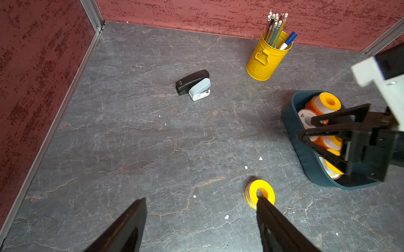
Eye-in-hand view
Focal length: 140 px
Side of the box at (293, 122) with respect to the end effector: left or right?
The box at (293, 122) is positioned to the gripper's right.
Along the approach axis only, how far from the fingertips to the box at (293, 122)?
The remaining forward travel before the fingers are even with the box at (293, 122) is 276 millimeters.
